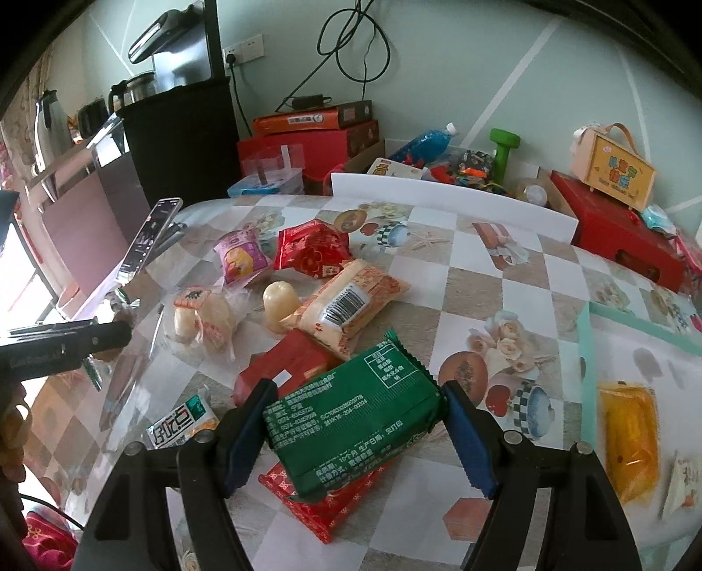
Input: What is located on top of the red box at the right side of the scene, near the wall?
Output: A yellowish-orange case with a curved handle is located on top of the red box.
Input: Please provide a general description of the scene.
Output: A gripper holds a packaged item above a table covered with a checkered, patterned cloth, on which various wrapped snacks are scattered. Boxes and assorted household items are arranged along a pale green wall in the background. Part of another dark device and a hand are visible at the left edge.
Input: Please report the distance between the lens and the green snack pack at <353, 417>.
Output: 9.4 cm
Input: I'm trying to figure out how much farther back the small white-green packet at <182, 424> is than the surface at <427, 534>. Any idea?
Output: 3.0 cm
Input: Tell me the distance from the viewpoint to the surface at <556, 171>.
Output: 45.1 cm
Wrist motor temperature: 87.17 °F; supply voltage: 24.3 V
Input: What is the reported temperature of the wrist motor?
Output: 87.17 °F
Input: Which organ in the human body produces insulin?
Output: The pancreas
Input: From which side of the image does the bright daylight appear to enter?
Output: The bright daylight appears to enter from the left side of the image.
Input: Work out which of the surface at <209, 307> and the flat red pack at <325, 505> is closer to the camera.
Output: the flat red pack at <325, 505>
